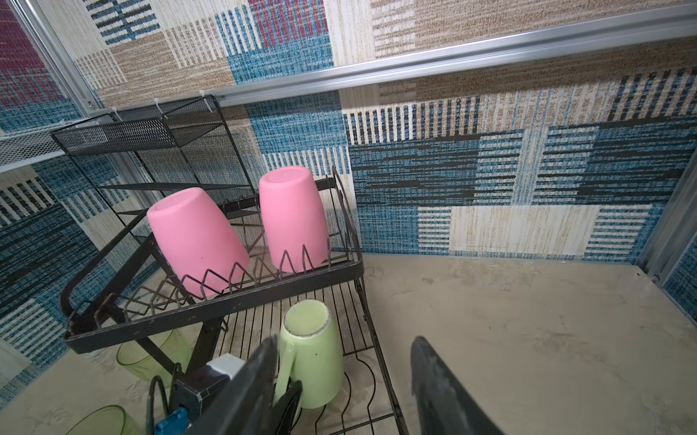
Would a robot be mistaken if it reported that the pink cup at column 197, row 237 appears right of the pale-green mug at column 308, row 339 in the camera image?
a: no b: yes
b
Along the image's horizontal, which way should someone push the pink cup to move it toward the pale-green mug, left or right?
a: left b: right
b
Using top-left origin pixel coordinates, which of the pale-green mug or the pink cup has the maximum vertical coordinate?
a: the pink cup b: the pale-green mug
b
